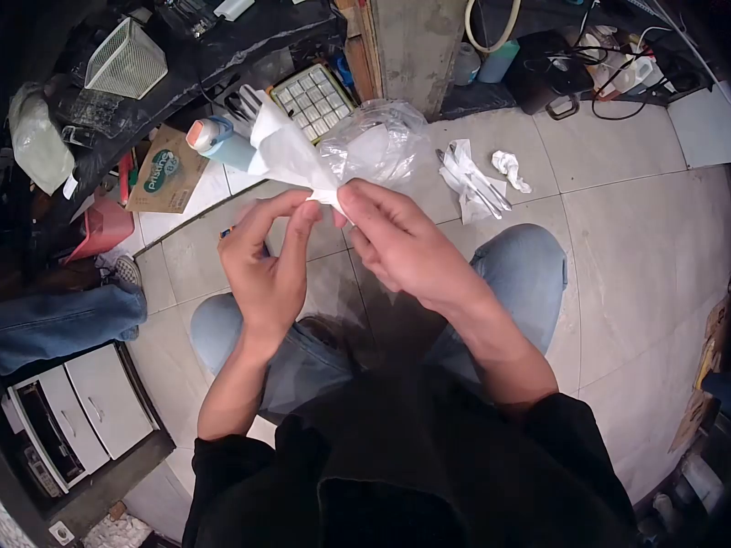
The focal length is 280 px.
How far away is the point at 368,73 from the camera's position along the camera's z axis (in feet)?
1.253

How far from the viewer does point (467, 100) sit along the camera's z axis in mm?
586

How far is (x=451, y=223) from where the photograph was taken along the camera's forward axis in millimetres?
656

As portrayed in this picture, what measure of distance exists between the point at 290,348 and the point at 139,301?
82.3 cm

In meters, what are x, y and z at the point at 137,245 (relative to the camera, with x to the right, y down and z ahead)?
(-0.819, -0.115, 0.763)

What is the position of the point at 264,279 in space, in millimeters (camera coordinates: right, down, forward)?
(-72, 4, 192)

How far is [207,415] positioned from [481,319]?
31.9 centimetres

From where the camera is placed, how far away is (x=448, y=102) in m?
0.588

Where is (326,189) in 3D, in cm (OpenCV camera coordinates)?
(-2.8, -6.1, 19.5)

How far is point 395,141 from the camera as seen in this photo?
51.8 cm

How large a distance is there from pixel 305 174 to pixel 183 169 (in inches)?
25.68

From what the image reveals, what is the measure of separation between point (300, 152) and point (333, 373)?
33.3 centimetres

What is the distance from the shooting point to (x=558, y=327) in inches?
25.70

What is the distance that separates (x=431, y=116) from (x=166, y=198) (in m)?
0.722

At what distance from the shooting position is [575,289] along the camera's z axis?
64.3 centimetres

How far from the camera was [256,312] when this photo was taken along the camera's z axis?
0.201 m

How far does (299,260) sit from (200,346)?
0.217m

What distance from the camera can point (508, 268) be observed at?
0.901 feet
